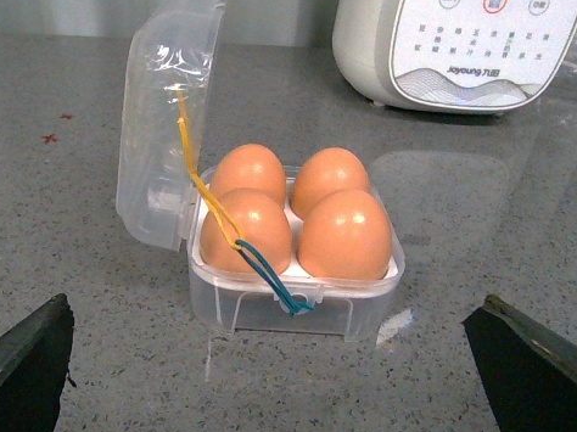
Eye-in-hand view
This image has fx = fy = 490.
The side offset from the fingertips to the box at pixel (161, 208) works out to 3.6 cm to the left.
Depth-wise, along the approach, the egg at pixel (345, 242) lies in front of the fingers by 9.7 cm.
Projected onto the approach axis, the distance from the fingertips to the box comes to 9.6 cm.
The lateral correction needed for the egg at pixel (345, 242) is to the right.
